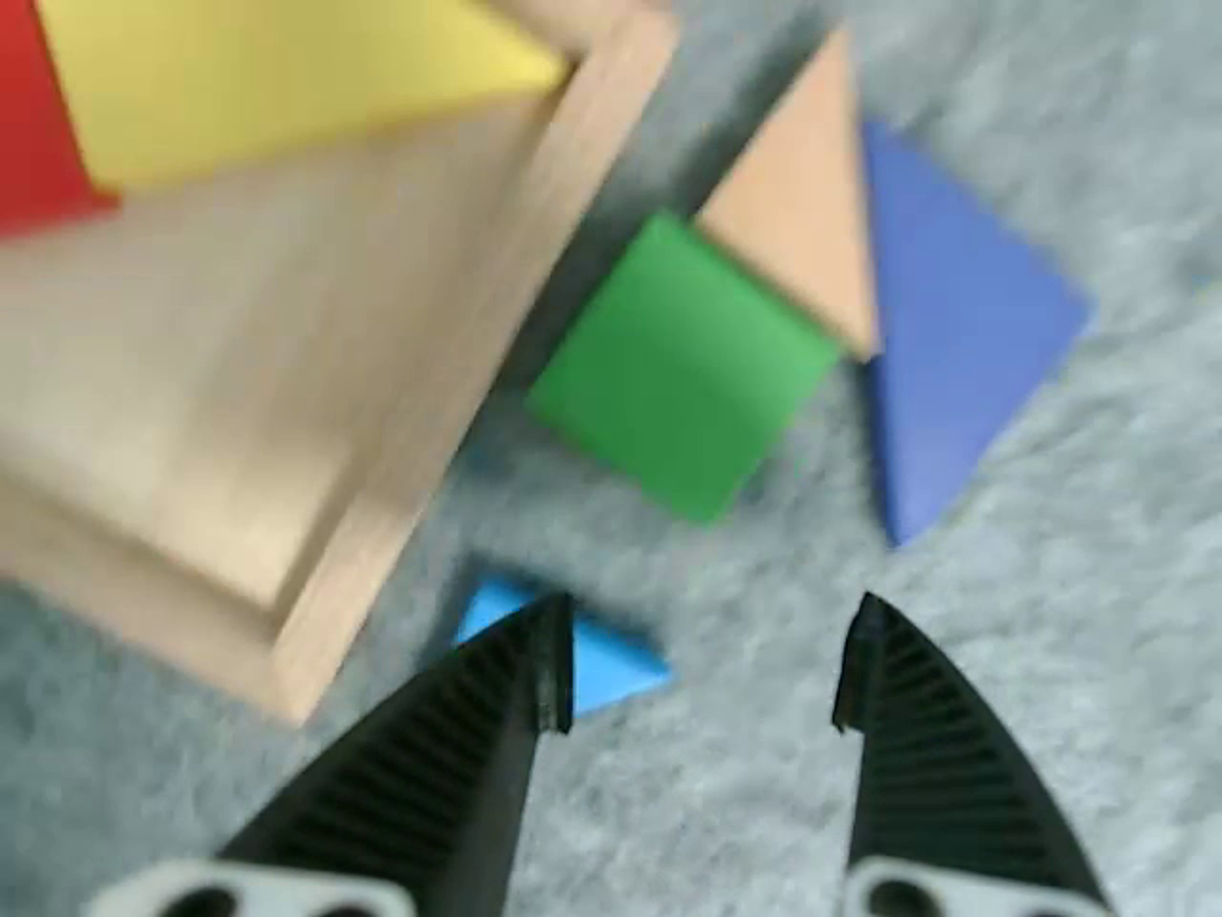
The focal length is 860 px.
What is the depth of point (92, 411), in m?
0.139
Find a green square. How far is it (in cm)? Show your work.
Pixel: (678, 365)
Edge pixels: (611, 467), (754, 277)
Size in pixels = √((754 − 611)² + (467 − 277)²) = 238 px
Actual size ≈ 3.7 cm
Distance from the camera = focal length × actual size / size in pixels = 860 × 3.7 / 238 = 13.4 cm
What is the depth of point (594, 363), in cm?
13.2
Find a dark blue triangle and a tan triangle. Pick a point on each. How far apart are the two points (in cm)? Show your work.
Dark blue triangle: pixel (955, 325), depth ≈ 13.2 cm
Tan triangle: pixel (802, 191), depth ≈ 12.9 cm
Offset across the image ≈ 3.1 cm
Depth offset = 13.2 − 12.9 = 0.3 cm
Distance = √(offset across the image² + depth offset²) = √(3.1² + 0.3²) = 3.1 cm
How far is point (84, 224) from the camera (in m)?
0.135
